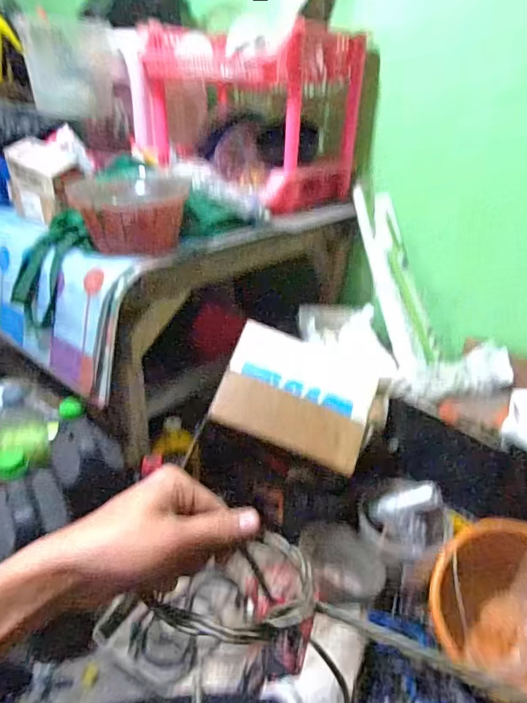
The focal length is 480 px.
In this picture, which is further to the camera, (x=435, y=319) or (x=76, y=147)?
(x=435, y=319)

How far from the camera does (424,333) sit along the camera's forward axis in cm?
111.0

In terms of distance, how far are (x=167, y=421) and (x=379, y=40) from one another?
36.83 inches

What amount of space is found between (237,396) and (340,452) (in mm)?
200

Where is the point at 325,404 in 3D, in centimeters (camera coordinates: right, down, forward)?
(10.8, 9.2, 83.3)

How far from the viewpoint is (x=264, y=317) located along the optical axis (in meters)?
1.10

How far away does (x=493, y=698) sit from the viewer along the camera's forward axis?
709 millimetres

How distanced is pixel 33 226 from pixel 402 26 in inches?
33.99

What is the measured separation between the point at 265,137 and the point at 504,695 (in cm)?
114.5

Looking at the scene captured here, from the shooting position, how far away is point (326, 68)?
3.446ft

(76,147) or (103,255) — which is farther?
(76,147)

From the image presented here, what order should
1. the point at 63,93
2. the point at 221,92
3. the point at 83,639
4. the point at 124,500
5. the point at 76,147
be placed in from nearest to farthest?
the point at 124,500
the point at 83,639
the point at 76,147
the point at 63,93
the point at 221,92

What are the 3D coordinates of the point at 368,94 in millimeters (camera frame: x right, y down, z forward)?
(239, -583, 1081)

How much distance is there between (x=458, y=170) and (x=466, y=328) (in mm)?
362

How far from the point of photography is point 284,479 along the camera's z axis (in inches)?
38.22

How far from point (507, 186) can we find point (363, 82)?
39.0 centimetres

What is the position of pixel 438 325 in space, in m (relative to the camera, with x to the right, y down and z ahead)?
(0.438, -0.064, 1.193)

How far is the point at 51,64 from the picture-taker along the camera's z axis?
3.557ft

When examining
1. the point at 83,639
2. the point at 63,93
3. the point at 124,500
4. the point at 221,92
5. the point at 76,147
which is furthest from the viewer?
the point at 221,92

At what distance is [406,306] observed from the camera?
3.614 ft

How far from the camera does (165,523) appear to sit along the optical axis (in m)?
0.31

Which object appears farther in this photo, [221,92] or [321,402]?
[221,92]

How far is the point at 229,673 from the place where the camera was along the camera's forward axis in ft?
2.56
